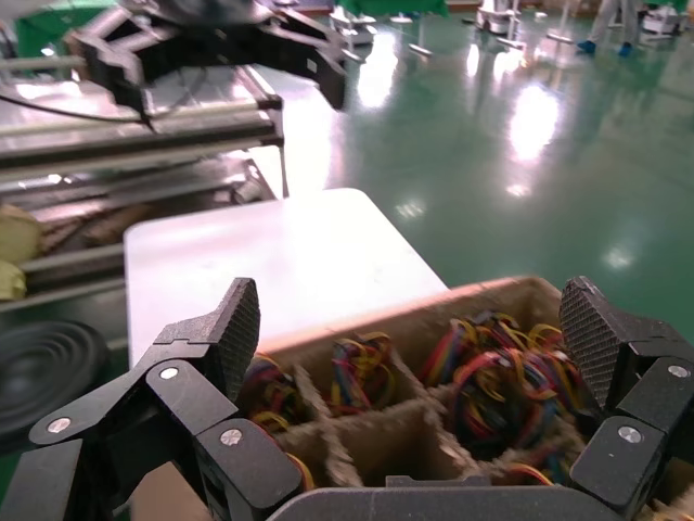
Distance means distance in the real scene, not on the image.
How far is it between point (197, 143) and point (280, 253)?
0.506 m

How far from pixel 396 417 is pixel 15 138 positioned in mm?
1234

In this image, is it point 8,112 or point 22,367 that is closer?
point 22,367

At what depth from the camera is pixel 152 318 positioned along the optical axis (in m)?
0.845

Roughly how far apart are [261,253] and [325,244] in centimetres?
13.4

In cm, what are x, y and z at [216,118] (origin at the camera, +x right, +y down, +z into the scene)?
(-35.2, -38.4, 131.0)

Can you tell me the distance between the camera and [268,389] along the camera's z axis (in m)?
0.412

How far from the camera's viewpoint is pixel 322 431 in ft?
1.252

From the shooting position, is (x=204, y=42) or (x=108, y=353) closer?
(x=204, y=42)

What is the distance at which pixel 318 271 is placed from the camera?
3.091 ft

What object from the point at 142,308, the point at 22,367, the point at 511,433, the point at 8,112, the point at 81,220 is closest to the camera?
the point at 511,433

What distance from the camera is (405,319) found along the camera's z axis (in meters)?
0.473

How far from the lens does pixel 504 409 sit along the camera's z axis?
0.411 metres

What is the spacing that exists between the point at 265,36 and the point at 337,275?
2.122 ft

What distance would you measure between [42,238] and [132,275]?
82.8 centimetres

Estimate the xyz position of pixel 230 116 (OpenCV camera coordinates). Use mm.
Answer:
(-317, -394, 1323)

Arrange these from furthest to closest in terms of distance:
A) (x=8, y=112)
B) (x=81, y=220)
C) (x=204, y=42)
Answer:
(x=81, y=220) > (x=8, y=112) > (x=204, y=42)

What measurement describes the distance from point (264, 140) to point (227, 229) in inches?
15.99

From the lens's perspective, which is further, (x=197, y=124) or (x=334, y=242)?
(x=197, y=124)

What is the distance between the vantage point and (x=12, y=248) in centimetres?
139.8

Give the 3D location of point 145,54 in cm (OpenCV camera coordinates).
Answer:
(-11.4, -11.7, 27.8)

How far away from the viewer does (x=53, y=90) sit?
60.13 inches

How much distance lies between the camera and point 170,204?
5.648 feet
